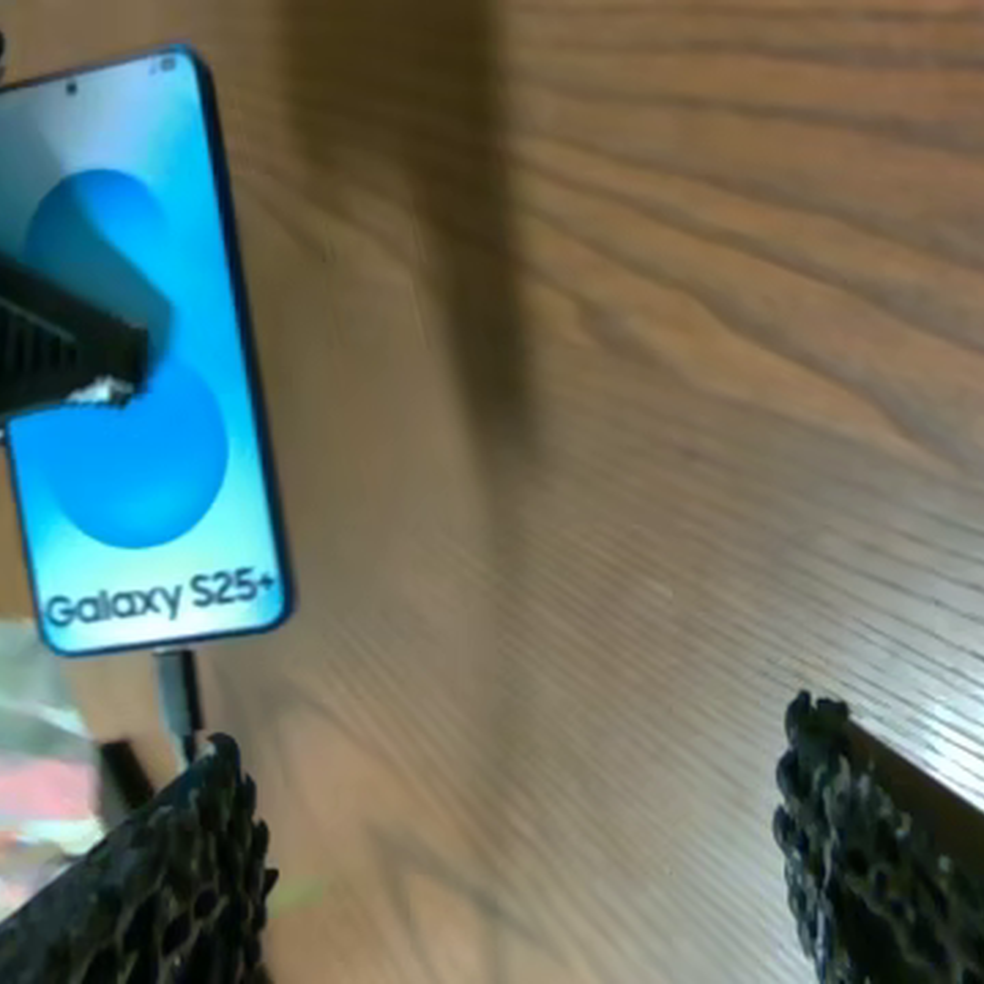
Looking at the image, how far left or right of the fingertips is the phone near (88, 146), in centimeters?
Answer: Estimate: 10.7 centimeters left.
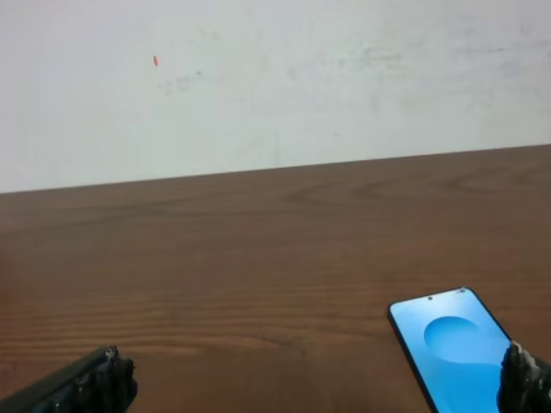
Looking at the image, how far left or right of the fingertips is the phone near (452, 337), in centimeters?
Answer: Estimate: 9.8 centimeters right.
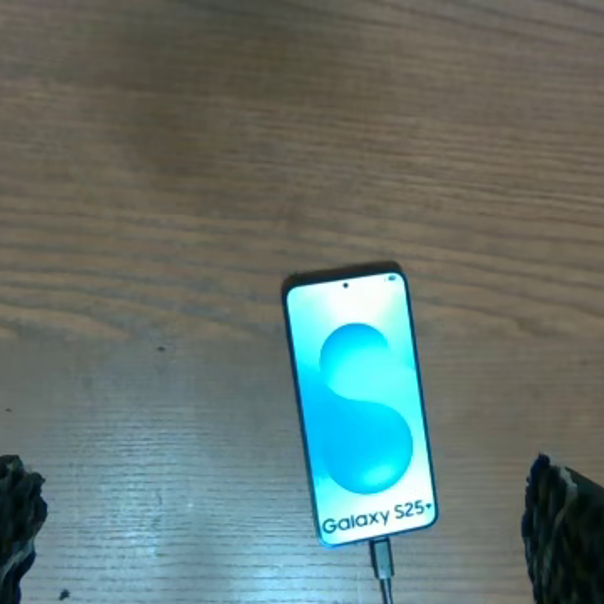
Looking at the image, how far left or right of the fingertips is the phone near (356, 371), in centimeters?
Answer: Estimate: 4.0 centimeters right.
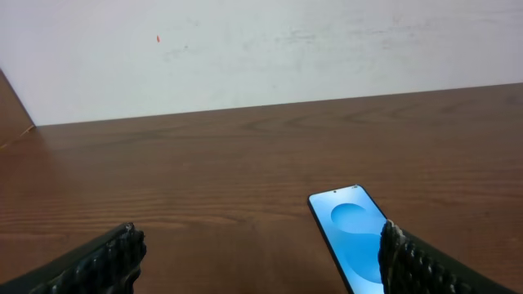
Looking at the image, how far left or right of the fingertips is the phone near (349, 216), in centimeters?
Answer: Estimate: 9.8 centimeters right.
